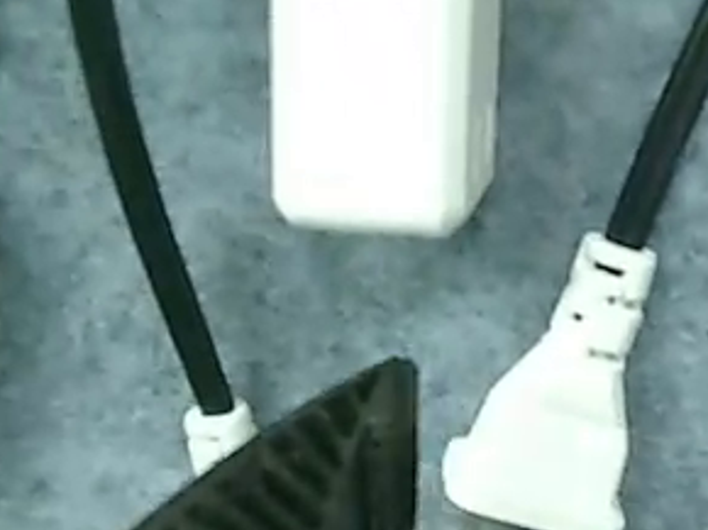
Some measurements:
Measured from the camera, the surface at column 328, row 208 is 118 millimeters away.
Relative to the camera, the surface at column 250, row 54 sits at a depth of 145 millimeters.
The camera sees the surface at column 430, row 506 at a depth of 163 millimeters.
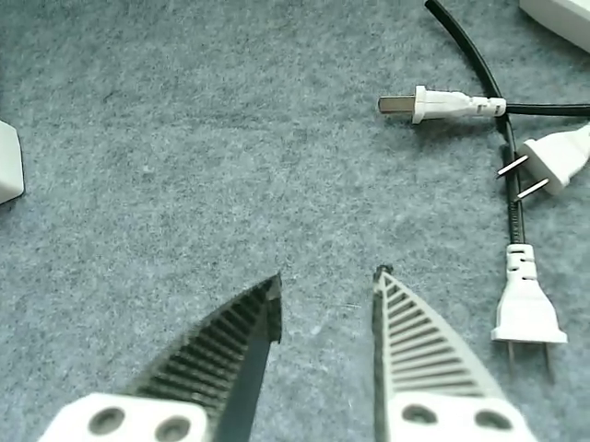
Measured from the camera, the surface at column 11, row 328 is 227 millimeters away.
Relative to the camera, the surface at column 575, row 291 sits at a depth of 162 millimeters.
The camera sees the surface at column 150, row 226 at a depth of 221 millimeters.
